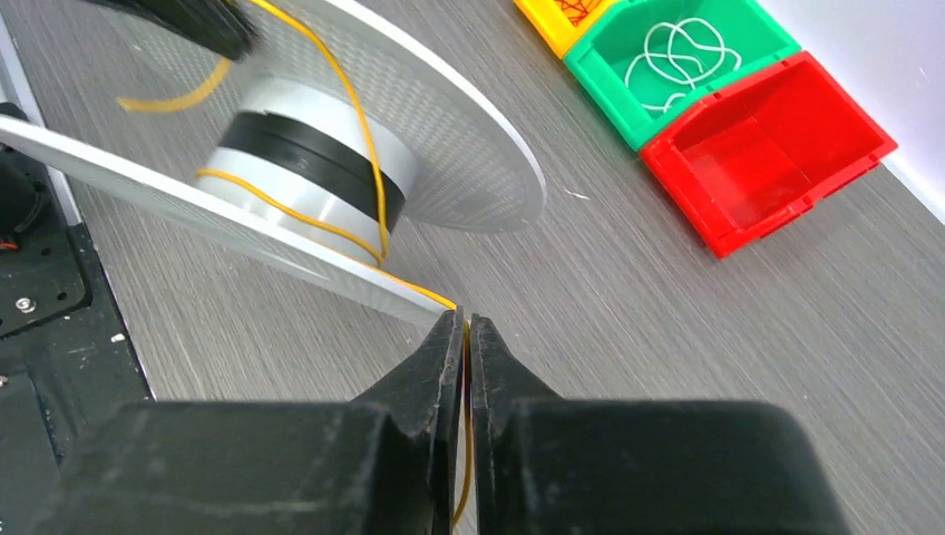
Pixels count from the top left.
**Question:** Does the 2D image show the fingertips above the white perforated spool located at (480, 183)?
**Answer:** No.

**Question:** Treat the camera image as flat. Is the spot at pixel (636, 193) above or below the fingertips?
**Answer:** Above.

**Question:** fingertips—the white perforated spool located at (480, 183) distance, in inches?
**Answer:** ~3.0 inches.

